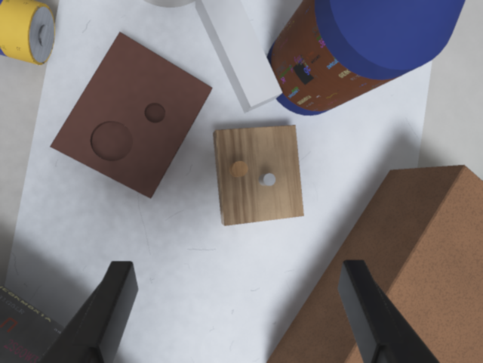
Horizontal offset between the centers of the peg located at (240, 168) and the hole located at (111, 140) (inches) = 3
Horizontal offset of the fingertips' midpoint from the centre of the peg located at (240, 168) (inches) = 2
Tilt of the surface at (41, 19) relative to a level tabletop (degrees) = 90
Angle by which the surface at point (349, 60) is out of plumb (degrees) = 0
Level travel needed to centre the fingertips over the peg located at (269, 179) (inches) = 2
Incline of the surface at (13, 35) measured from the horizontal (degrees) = 33
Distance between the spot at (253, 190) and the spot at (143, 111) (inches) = 3
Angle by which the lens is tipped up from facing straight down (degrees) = 12
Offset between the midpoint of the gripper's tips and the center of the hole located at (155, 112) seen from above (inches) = 3
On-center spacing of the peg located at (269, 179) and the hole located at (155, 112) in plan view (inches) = 3
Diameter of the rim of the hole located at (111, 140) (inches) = 1
